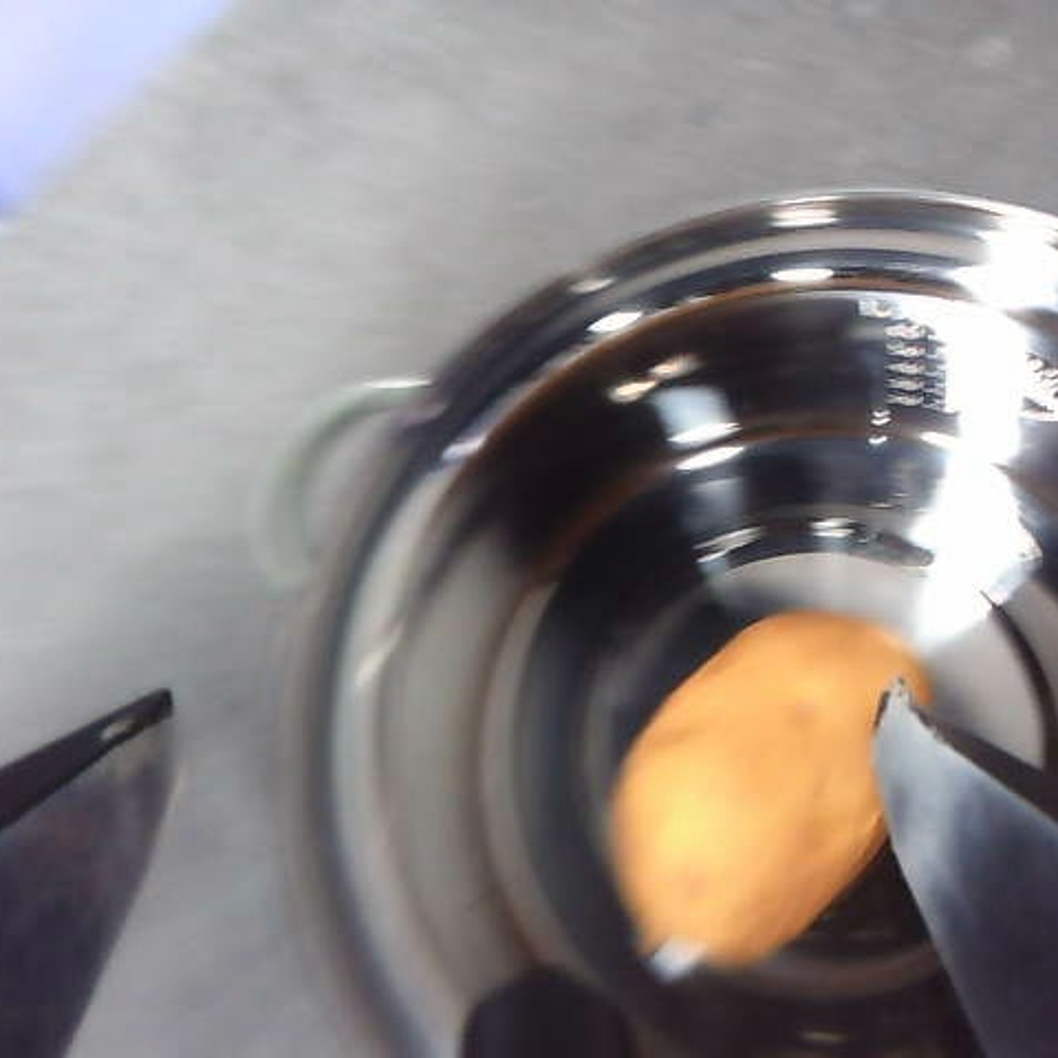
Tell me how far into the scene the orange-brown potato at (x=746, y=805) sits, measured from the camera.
22.8 centimeters.

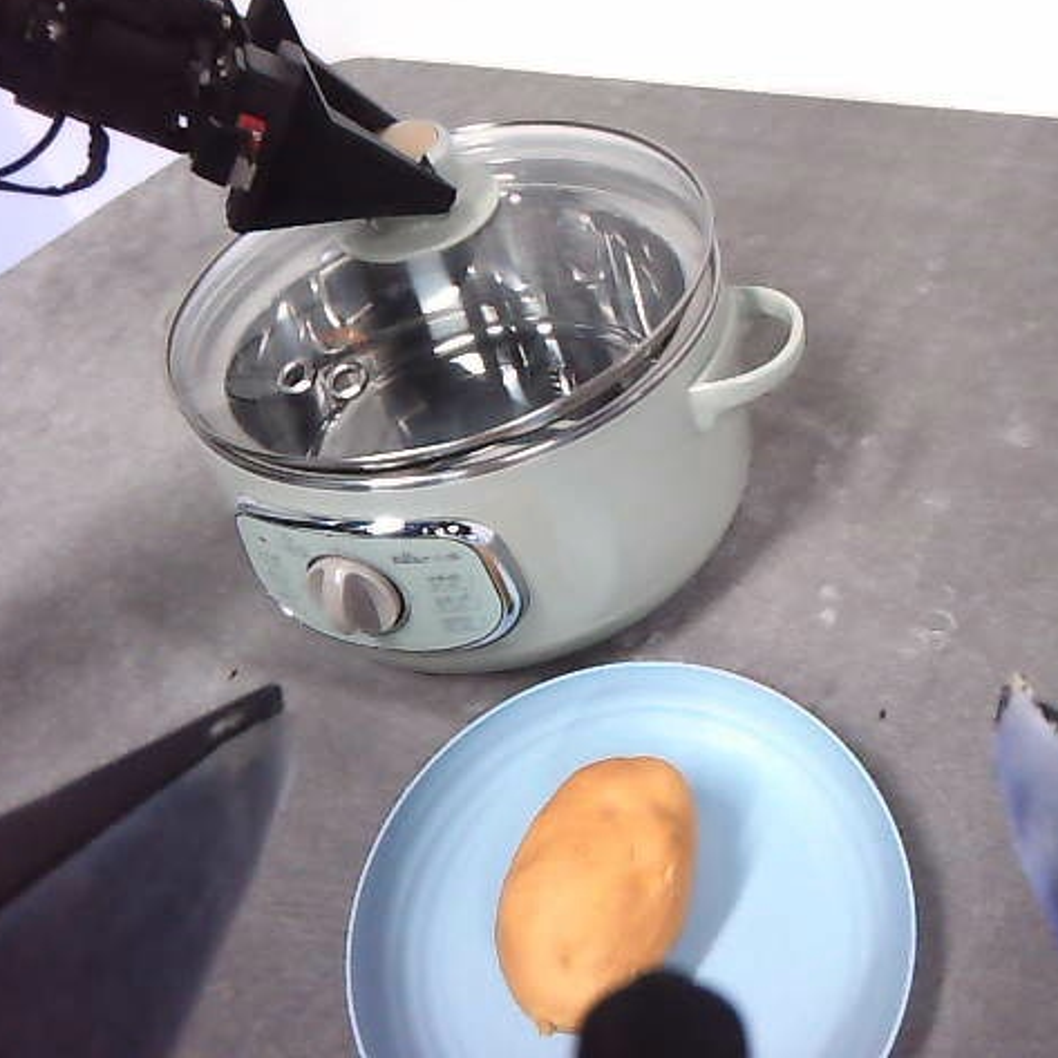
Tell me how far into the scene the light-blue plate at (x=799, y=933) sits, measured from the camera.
36.0 centimeters.

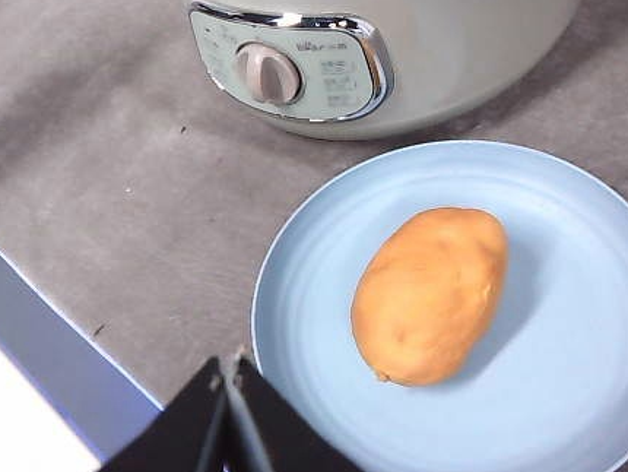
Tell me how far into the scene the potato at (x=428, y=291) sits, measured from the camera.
29.6 centimeters.

